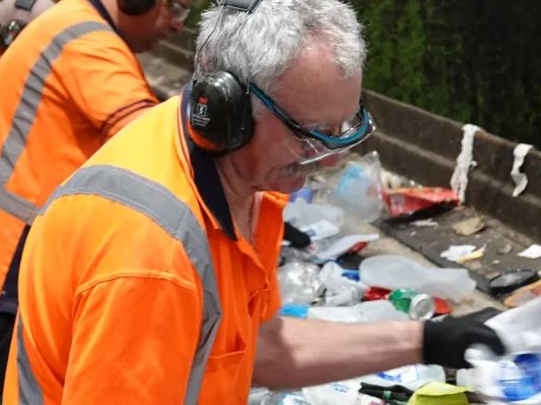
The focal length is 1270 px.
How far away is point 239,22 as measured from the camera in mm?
2037

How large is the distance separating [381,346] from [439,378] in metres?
1.21

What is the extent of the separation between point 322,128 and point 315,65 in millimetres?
107

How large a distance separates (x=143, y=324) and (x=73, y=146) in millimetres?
1930

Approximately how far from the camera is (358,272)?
16.5 ft

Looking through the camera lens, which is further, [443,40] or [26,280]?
[443,40]

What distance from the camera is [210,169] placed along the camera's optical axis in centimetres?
201

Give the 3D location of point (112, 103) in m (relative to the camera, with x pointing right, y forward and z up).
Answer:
(-0.43, 3.55, 0.27)

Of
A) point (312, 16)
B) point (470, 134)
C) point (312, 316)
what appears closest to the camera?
point (312, 16)

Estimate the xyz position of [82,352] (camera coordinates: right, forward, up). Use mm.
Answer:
(-267, 1830, -213)

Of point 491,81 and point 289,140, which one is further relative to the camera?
point 491,81

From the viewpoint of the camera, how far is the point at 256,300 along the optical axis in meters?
2.20

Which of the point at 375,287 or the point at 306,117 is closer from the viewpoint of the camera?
the point at 306,117

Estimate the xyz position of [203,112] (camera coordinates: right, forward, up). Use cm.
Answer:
(-10, 193, 14)

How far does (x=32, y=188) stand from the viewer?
12.1ft

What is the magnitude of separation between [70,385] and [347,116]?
61 centimetres

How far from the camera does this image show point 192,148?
202 cm

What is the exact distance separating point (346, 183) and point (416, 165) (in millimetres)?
529

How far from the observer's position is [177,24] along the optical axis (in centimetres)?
388

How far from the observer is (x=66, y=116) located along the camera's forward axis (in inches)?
144

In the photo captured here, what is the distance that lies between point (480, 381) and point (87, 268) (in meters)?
1.73

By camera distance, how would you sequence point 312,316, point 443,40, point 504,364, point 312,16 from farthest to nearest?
point 443,40 → point 312,316 → point 504,364 → point 312,16

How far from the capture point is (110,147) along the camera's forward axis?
6.74 feet
